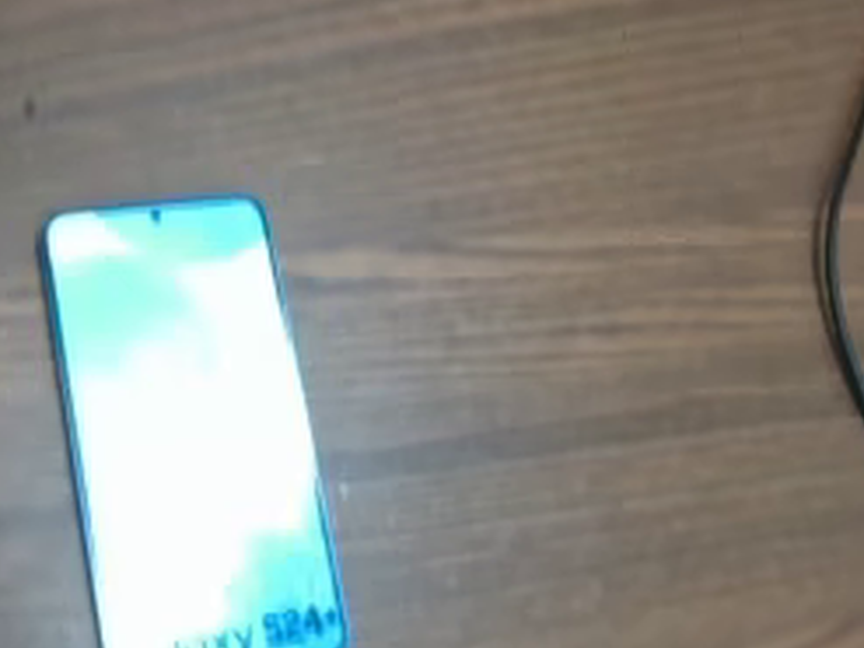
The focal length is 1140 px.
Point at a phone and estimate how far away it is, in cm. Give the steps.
Pixel: (225, 614)
Endpoints: (76, 466), (306, 424)
Apparent size = sqrt((306 - 76)^2 + (466 - 424)^2) = 234 px
Actual size ≈ 7.5 cm
Depth = focal length * actual size / apparent size = 1140 * 7.5 / 234 = 36.5 cm
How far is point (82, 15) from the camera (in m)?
0.399
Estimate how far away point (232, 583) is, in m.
0.358
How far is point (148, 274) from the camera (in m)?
0.375
